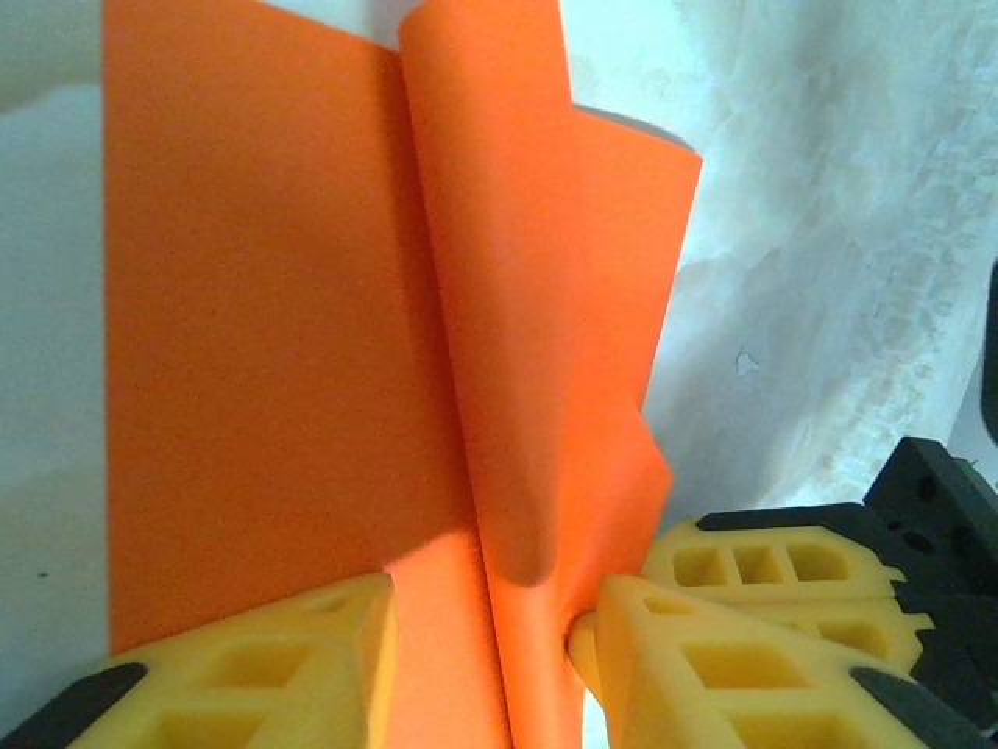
TCP correction for the paper @ [265, 344] - 2.6 centimeters left, 4.5 centimeters up
